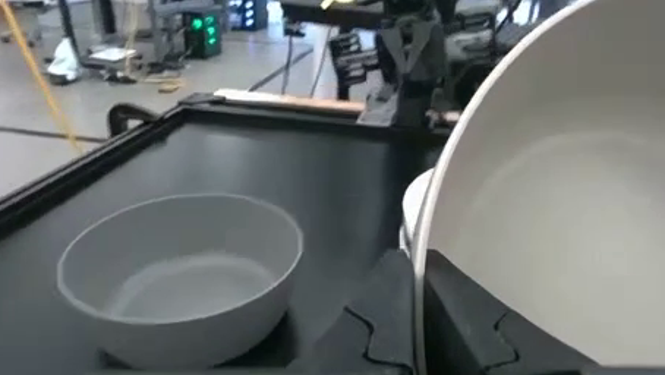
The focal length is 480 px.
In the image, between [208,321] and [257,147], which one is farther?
[257,147]

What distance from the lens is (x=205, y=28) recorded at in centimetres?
523.9

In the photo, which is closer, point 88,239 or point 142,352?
point 142,352

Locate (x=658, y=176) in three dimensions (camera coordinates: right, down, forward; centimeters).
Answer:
(10.7, -0.4, 14.7)

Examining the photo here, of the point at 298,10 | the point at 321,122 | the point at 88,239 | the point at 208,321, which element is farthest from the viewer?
the point at 298,10

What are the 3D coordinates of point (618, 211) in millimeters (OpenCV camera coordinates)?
(94, 8, 148)

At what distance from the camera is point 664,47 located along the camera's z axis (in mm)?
127

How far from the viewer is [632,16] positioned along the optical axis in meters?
0.119

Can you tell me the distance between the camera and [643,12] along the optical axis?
0.390 ft

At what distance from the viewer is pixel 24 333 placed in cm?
36.1

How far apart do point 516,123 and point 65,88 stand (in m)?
4.793

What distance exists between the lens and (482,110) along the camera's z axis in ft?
0.374

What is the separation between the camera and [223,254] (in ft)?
1.388

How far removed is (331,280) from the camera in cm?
42.0

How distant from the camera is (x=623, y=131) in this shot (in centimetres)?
14.6

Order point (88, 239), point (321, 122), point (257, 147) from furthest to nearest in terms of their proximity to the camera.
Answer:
point (321, 122), point (257, 147), point (88, 239)

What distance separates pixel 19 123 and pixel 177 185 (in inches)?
137.57

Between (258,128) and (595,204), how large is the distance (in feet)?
2.165

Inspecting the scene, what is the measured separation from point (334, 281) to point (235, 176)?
0.806 feet

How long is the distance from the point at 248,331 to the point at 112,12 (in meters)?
5.470

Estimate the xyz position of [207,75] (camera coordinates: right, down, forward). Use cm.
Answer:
(-122.7, -110.7, 481.1)

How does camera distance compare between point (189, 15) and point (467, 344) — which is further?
point (189, 15)

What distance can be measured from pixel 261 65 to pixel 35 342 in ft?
16.486
